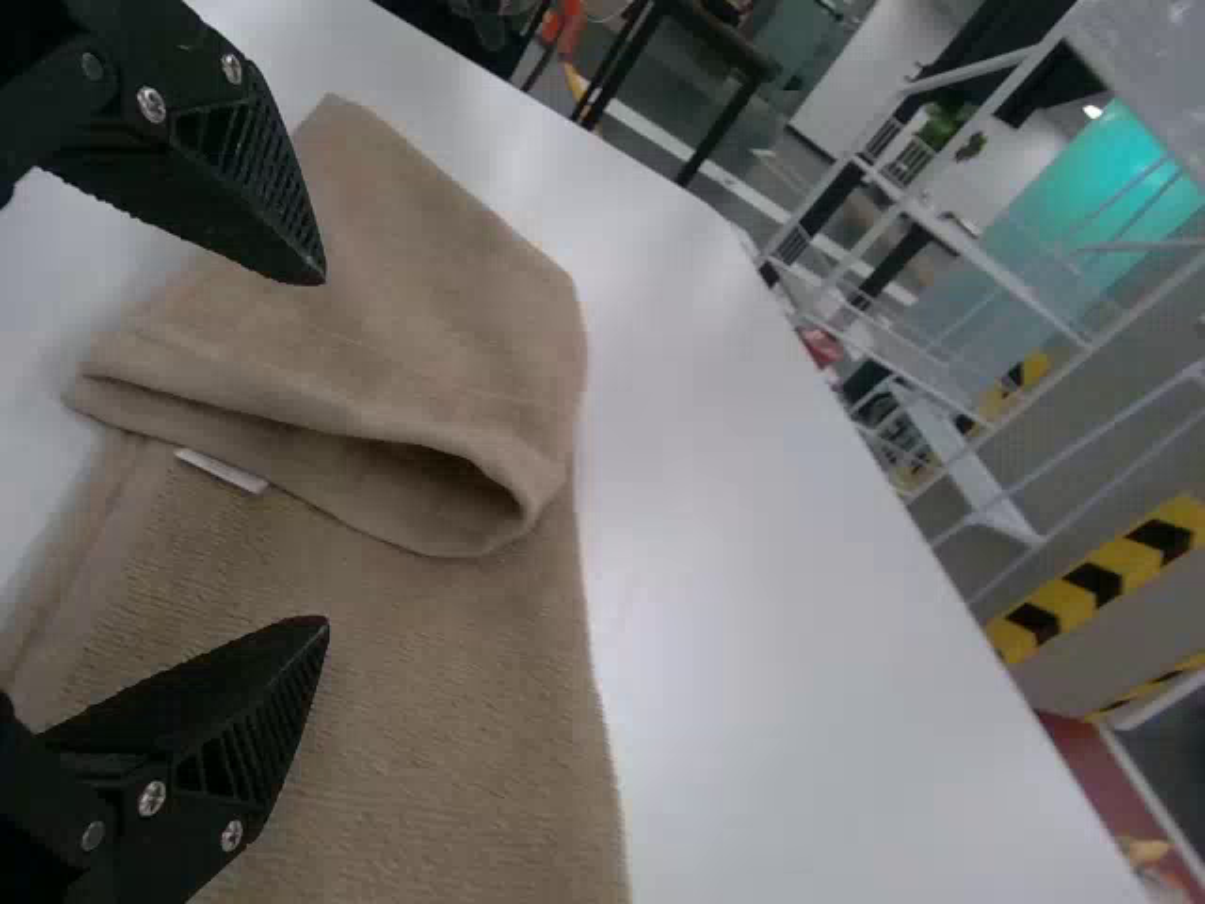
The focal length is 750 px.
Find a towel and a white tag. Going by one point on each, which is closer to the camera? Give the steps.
Towel: pixel (400, 396), depth ≈ 29.2 cm
White tag: pixel (211, 466), depth ≈ 23.7 cm
Comparison: 23.7 < 29.2
Answer: white tag
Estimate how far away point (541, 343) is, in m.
0.351
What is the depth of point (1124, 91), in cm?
127.5
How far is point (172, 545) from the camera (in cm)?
21.2
